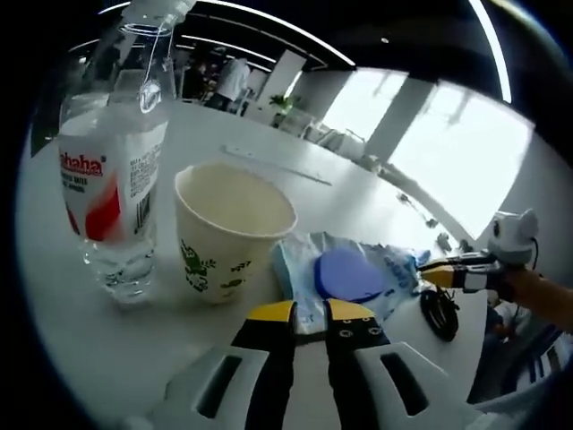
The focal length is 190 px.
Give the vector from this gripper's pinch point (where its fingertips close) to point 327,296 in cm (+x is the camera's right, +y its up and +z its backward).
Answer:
(2.4, -2.0, -4.3)

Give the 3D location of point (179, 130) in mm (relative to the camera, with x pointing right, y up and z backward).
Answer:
(-295, 213, -342)

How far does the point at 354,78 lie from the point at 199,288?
4815 mm

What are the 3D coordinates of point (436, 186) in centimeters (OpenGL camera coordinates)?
(170.0, 43.1, -198.3)

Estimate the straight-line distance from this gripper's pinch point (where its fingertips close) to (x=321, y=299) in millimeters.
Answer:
51

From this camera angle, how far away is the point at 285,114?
2.833m

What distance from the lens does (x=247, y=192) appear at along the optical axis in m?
0.126

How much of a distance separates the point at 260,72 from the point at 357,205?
18.701ft

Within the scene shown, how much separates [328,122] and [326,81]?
4.988ft

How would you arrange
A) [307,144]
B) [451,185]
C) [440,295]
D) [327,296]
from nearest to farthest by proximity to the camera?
[327,296] → [440,295] → [307,144] → [451,185]

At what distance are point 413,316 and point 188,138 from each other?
0.525 m

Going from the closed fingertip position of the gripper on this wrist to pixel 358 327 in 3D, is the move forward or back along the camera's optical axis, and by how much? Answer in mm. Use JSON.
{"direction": "back", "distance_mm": 50}

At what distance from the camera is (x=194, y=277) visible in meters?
0.098

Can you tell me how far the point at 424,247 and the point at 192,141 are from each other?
69.3 centimetres

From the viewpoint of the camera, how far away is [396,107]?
8.297ft

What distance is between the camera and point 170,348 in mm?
76

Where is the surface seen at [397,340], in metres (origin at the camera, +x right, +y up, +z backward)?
(0.106, -0.137, -0.166)

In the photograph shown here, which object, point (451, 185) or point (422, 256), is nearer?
point (422, 256)

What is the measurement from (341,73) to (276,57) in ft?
6.545

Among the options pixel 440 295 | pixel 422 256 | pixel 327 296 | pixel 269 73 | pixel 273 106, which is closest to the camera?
pixel 327 296

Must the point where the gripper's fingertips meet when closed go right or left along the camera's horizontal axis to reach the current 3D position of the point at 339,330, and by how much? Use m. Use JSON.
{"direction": "right", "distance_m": 0.018}

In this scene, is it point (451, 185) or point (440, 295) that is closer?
point (440, 295)

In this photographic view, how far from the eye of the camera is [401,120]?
8.040 ft

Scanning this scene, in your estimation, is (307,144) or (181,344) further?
(307,144)

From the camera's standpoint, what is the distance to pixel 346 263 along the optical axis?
0.220 m

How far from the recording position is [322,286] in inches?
6.78

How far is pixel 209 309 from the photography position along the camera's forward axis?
0.114 m
